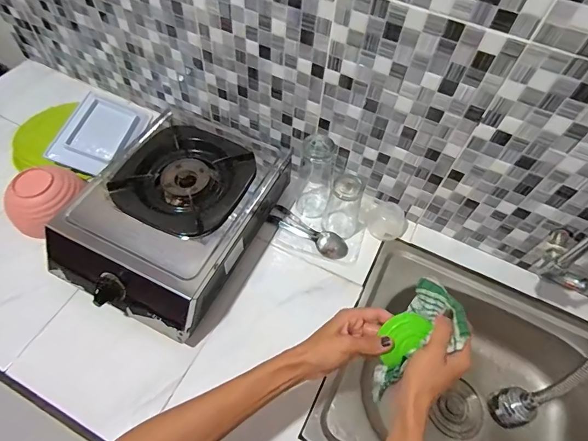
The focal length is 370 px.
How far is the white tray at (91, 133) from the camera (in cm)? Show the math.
Edge pixels: (44, 156), (151, 115)
Real span ≈ 25.0 cm
Span in pixels = √((151 - 44)² + (156 - 115)²) = 115 px
Distance = focal length × real span / span in pixels = 370 × 25.0 / 115 = 80.4 cm
